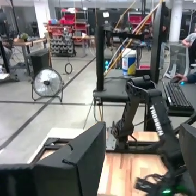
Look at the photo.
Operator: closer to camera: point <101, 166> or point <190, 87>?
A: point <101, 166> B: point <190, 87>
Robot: A: point <101, 166>
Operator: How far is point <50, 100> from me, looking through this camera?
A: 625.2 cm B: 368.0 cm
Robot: B: 368.0 cm
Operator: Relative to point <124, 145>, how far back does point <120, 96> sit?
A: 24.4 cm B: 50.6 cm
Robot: A: 24.4 cm
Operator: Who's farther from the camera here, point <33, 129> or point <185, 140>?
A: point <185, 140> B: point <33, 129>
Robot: B: point <33, 129>
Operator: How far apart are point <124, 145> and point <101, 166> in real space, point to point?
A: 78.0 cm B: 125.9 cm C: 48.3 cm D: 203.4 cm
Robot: A: 78.0 cm
